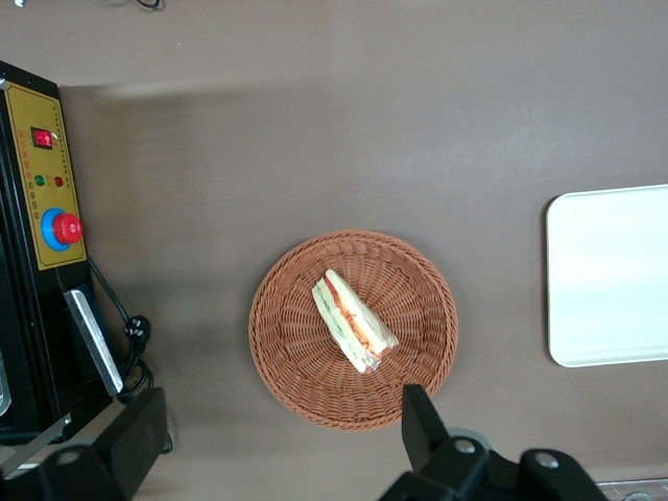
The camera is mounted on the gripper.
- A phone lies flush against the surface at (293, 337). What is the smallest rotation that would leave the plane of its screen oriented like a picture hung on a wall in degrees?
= 82
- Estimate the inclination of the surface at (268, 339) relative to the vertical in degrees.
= 31
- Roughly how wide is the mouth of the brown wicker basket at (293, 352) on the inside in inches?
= 10.7
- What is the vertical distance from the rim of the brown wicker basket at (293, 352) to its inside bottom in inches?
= 1.9
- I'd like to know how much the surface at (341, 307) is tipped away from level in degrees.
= 39
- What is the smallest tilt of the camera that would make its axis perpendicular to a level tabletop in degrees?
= 7
